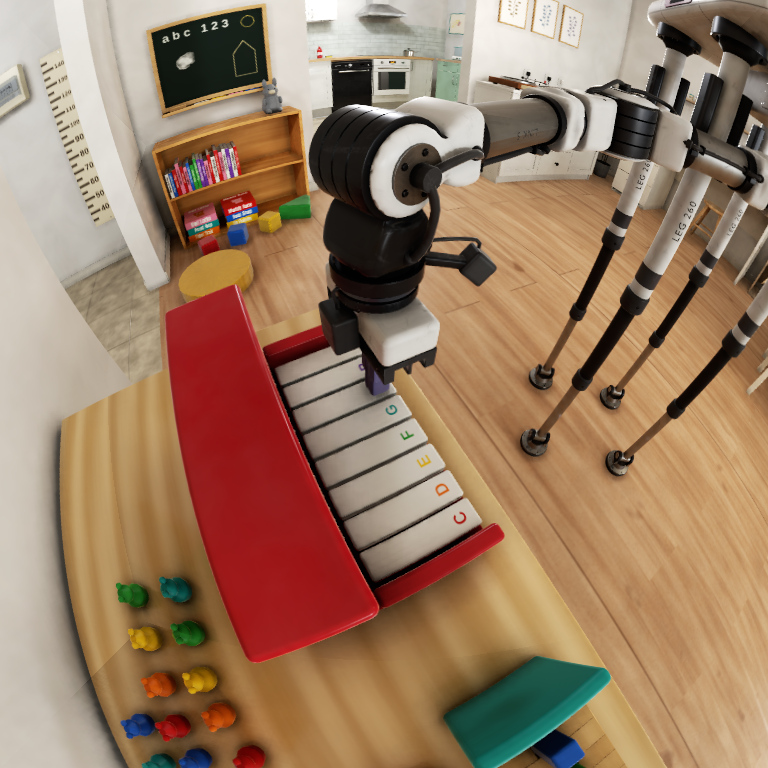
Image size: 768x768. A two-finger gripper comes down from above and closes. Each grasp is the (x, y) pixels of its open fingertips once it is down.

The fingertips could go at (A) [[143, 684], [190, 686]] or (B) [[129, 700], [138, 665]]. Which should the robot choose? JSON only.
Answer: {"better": "A", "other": "misses"}

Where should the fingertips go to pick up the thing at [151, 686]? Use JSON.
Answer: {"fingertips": [[160, 703], [170, 665]]}

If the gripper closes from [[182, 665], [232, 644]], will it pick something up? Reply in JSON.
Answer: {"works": false, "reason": "slips"}

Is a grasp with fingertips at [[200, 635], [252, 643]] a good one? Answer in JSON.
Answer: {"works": false, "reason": "finger_hits_object"}

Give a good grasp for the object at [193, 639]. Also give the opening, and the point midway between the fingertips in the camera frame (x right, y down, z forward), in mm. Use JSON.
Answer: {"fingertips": [[170, 643], [217, 619]], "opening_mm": 64, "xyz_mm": [-184, 241, 246]}

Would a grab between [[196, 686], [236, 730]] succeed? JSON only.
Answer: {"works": false, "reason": "blocked"}

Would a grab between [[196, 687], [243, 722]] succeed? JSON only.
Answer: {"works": false, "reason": "blocked"}

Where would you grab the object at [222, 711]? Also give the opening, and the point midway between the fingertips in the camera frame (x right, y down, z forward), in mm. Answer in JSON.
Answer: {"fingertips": [[196, 714], [251, 714]], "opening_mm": 59, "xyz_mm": [-149, 307, 198]}

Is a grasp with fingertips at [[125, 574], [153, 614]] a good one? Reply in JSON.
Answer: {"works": true}

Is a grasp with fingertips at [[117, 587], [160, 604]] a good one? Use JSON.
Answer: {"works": true}

